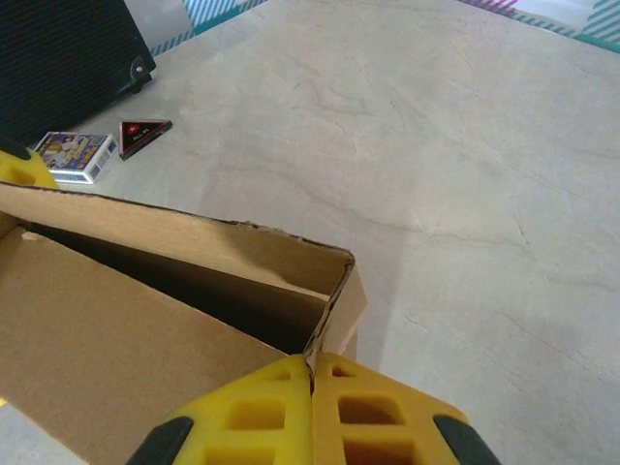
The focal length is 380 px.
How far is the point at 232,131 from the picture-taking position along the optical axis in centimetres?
41.7

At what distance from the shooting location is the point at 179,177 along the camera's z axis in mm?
386

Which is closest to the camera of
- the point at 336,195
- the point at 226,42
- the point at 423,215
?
the point at 423,215

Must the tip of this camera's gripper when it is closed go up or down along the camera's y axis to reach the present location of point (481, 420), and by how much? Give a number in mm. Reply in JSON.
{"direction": "down", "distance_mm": 76}

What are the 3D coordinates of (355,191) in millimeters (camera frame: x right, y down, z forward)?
(44, -38, 341)

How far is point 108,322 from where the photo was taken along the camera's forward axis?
0.122 metres

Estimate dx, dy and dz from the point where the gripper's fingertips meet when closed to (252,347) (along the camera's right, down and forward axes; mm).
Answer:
(-17, -2, 17)

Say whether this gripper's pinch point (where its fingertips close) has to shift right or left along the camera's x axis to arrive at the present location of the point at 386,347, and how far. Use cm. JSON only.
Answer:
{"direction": "right", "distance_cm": 5.3}

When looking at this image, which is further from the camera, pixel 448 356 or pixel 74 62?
pixel 74 62

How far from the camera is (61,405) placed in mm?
109

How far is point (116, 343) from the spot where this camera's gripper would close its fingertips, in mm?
65

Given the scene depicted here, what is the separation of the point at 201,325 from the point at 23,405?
0.058 metres

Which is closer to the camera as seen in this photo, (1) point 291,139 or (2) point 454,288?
(2) point 454,288

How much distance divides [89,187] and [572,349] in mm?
445

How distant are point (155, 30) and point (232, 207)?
40.0 cm

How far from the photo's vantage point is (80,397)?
0.110 meters

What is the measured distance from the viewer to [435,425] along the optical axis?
0.197ft

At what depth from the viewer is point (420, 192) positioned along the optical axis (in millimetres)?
329

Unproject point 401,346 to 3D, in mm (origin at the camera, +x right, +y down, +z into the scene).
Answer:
(65, 76, 256)

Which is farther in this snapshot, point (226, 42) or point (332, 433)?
point (226, 42)

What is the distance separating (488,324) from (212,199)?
255mm

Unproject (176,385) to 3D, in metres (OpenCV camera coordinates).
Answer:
(-0.037, 0.043, 0.108)

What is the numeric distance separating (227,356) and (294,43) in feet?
1.612

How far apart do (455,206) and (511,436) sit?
0.170m

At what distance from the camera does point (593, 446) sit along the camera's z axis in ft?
0.685

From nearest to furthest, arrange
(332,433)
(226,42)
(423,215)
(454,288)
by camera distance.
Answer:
(332,433), (454,288), (423,215), (226,42)

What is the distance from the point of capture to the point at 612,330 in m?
0.241
